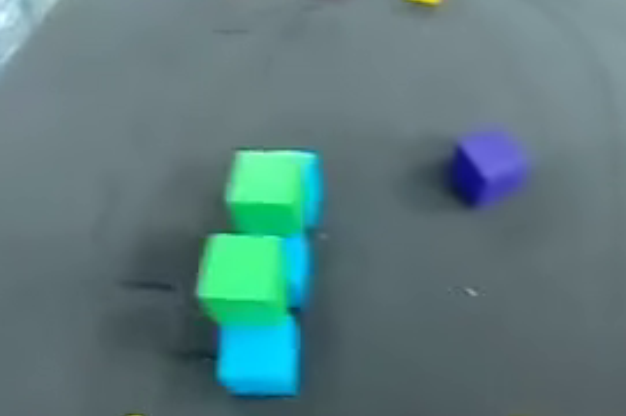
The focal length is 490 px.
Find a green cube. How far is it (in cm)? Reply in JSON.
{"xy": [241, 278], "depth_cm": 19.0}
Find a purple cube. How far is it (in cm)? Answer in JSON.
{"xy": [493, 167], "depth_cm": 24.6}
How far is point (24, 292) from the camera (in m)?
0.264
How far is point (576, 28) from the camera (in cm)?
35.8
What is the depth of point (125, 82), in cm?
35.8
